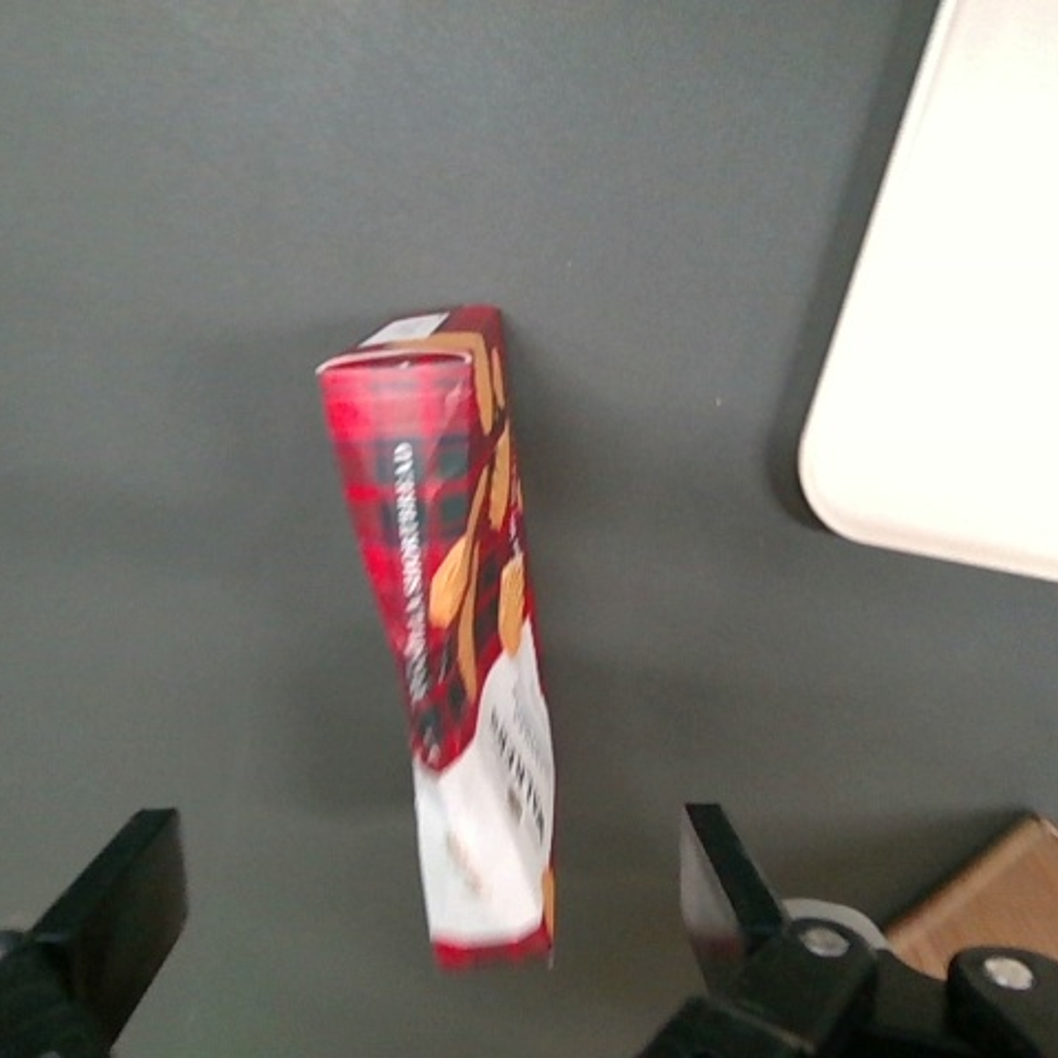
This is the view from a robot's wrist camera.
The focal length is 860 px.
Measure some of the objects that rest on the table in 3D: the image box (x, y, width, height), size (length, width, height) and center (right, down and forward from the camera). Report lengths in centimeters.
- red snack box: [317, 304, 238, 661]; [20.2, 4.5, 11.0]; [-2.0, 3.1, 29.1] cm

